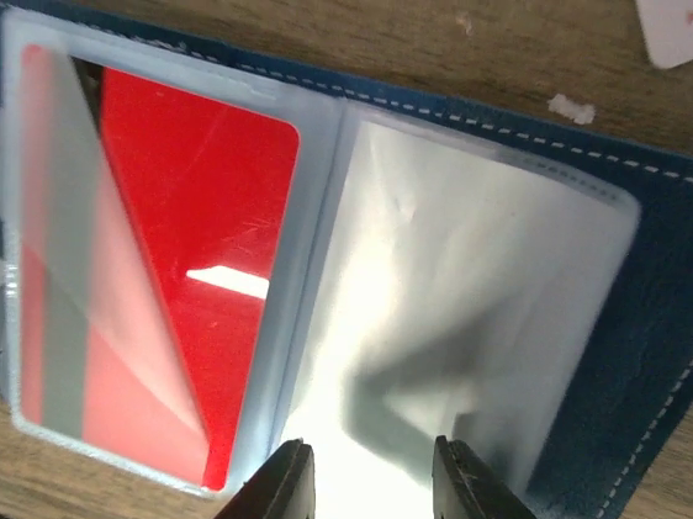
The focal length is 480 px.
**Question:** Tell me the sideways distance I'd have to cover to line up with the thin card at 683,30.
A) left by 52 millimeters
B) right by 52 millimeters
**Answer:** B

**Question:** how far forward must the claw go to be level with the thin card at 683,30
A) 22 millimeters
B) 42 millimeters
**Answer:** A

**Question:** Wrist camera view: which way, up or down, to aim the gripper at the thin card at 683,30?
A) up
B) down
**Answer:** A

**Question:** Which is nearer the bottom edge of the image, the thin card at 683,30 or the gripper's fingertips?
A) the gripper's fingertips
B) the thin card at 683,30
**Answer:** A

